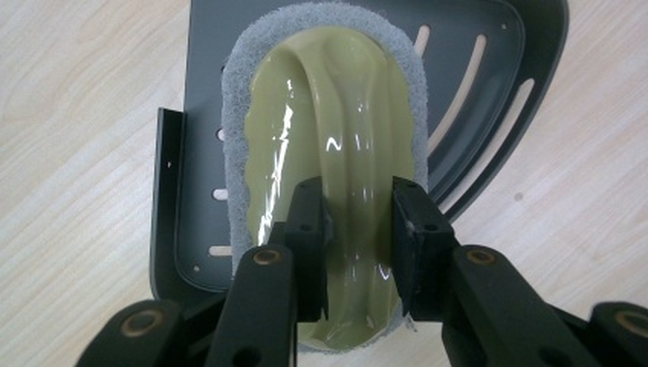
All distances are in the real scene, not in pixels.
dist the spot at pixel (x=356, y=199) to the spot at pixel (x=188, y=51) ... 6.9 in
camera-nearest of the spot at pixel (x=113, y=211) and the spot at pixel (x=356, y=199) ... the spot at pixel (x=356, y=199)
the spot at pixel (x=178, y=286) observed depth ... 8.6 in
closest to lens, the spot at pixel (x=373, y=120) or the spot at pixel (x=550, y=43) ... the spot at pixel (x=373, y=120)
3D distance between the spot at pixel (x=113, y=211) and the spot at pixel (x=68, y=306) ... 3.0 in
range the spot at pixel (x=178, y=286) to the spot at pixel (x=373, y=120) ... 7.3 in
